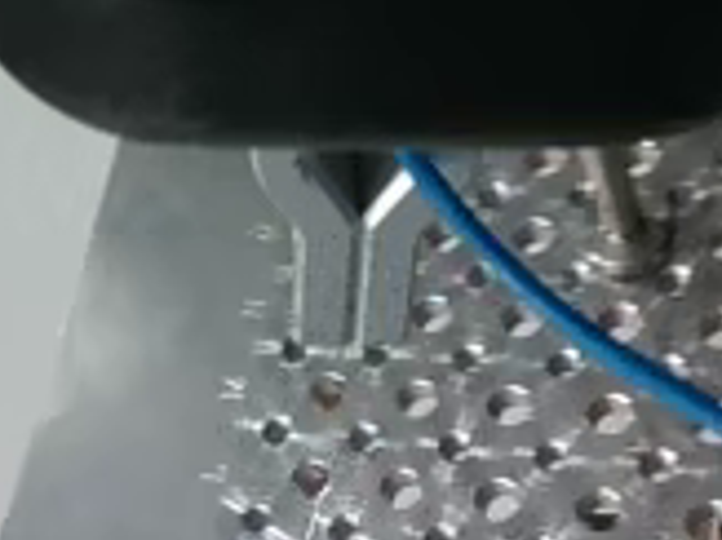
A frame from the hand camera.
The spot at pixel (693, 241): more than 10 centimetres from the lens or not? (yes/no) yes
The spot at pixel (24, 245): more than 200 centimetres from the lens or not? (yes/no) no
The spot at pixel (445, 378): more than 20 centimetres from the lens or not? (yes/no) yes
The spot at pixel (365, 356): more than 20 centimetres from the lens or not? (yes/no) yes
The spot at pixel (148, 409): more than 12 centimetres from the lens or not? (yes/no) yes
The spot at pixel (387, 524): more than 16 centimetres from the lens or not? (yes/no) yes
